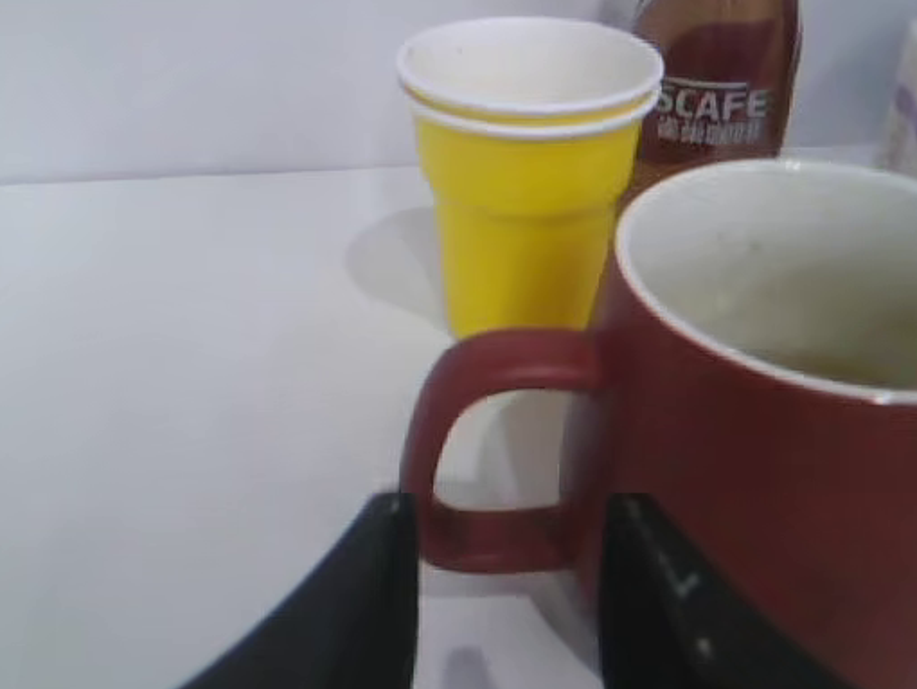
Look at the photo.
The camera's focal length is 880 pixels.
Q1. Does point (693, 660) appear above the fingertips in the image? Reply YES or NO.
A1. NO

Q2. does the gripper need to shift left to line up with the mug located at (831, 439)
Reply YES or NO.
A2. NO

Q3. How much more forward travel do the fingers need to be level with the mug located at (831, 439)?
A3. 14 millimetres

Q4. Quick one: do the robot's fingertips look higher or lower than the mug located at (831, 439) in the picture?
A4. lower

